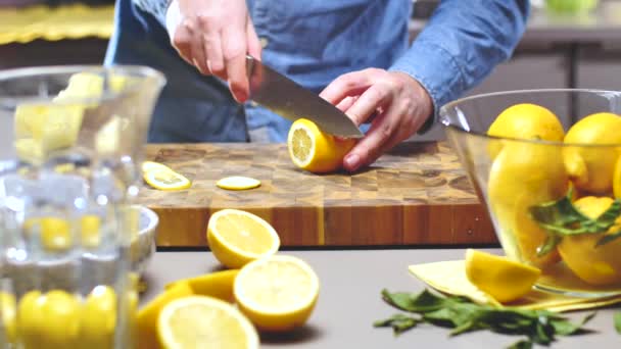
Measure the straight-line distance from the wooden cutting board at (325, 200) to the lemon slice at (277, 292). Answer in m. 0.30
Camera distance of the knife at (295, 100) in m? 1.66
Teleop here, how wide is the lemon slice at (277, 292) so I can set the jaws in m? 0.06
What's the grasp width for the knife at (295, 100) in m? 0.04
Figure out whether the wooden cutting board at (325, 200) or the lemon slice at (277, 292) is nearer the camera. lemon slice
